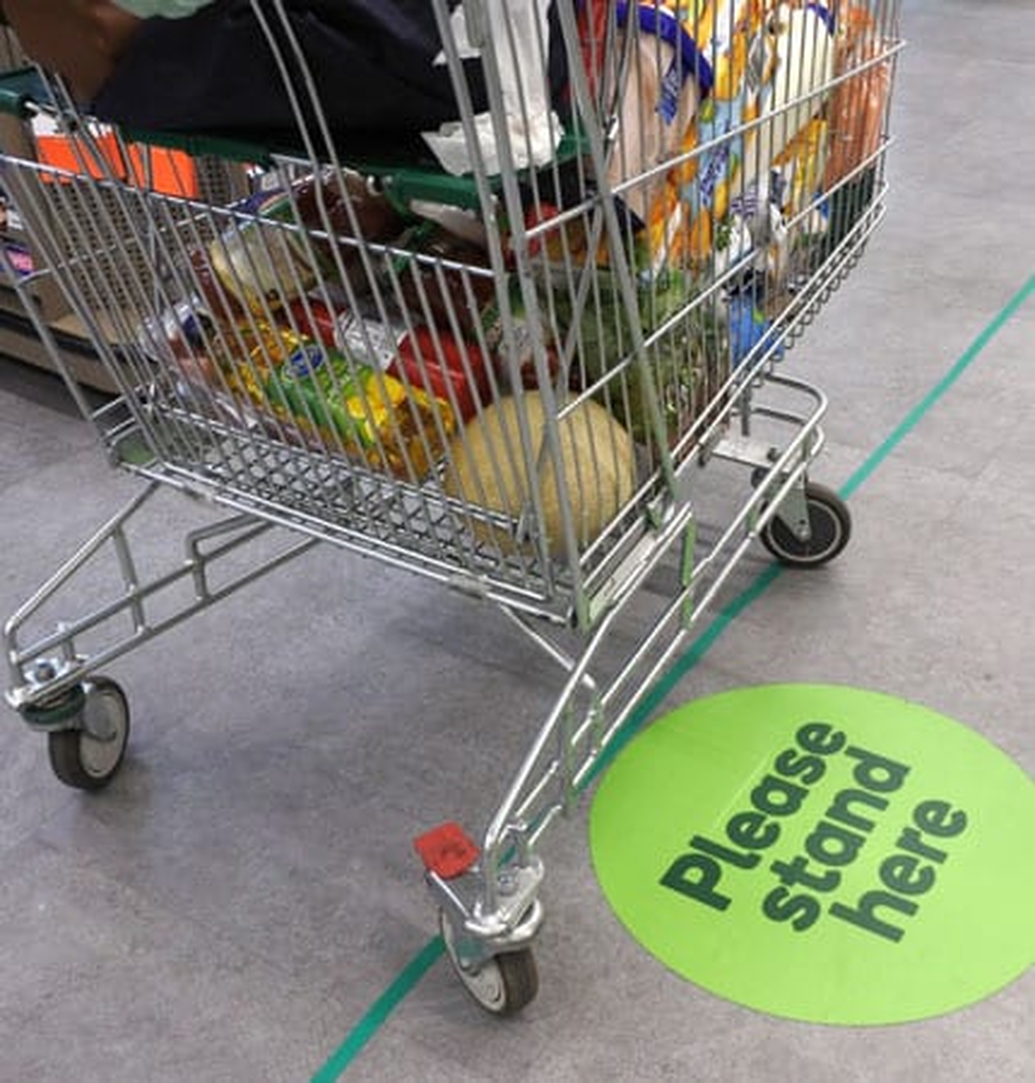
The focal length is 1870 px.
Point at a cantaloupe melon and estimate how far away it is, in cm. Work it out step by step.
Location: (516, 484)
Opposite edges: (448, 463), (634, 475)
Span in the image = √((634 − 448)² + (475 − 463)²) = 186 px
True span ≈ 15.5 cm
Depth = focal length × true span / span in the image = 1870 × 15.5 / 186 = 155.8 cm
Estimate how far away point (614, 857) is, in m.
1.80
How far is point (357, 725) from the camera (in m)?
2.00
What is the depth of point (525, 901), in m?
1.58
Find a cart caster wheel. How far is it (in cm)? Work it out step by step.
Location: (92, 737)
Opposite edges: (73, 788), (114, 682)
Span in the image = √((114 − 73)² + (788 − 682)²) = 114 px
True span ≈ 11.6 cm
Depth = focal length × true span / span in the image = 1870 × 11.6 / 114 = 190.3 cm
